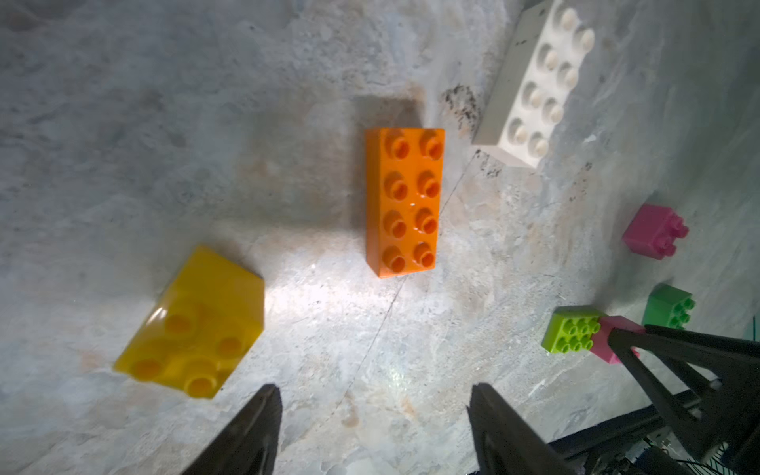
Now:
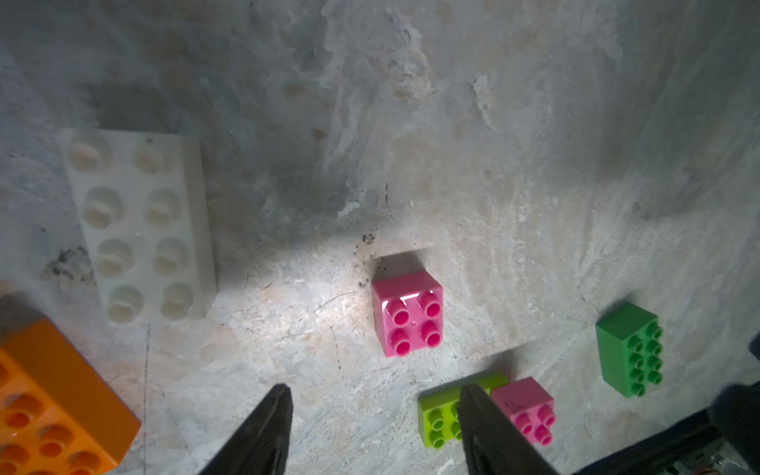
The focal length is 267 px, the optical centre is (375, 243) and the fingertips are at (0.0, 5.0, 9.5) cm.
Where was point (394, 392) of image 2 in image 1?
[546, 299]
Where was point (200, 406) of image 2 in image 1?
[452, 256]
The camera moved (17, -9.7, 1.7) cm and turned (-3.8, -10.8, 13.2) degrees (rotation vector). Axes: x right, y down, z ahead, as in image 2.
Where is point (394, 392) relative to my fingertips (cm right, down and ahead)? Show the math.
In image 1: (546, 299)
Lens distortion: small
With the camera's turn undone = (546, 299) rotated by (3.8, 10.8, -13.2) degrees = (634, 235)
Parallax in x = 634 - 394 = 240 px
Pixels from centre = 634 - 375 = 259 px
Depth = (focal length * move right - pixels from centre * move ahead) / parallax = (267 * 17 - 259 * 1.7) / 240 = (4539 - 440.3) / 240 = 4098.7 / 240 = 17.1 cm
Right of the camera ~ 1.2 cm
Down from the camera ~ 8.9 cm
Offset = (right, down, depth) - fingertips = (1.2, 8.9, 17.1) - (0.0, 5.0, 9.5) = (1.2, 3.9, 7.6) cm
Between the fingers? no
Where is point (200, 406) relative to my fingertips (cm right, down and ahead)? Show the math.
In image 1: (452, 256)
Lens distortion: small
With the camera's turn undone = (452, 256) rotated by (3.8, 10.8, -13.2) degrees = (509, 213)
Parallax in x = 509 - 200 = 309 px
Pixels from centre = 509 - 375 = 134 px
Depth = (focal length * move right - pixels from centre * move ahead) / parallax = (267 * 17 - 134 * 1.7) / 309 = (4539 - 227.8) / 309 = 4311.2 / 309 = 14.0 cm
Right of the camera ~ -9.2 cm
Down from the camera ~ 8.1 cm
Offset = (right, down, depth) - fingertips = (-9.2, 8.1, 14.0) - (0.0, 5.0, 9.5) = (-9.2, 3.1, 4.5) cm
Between the fingers? no
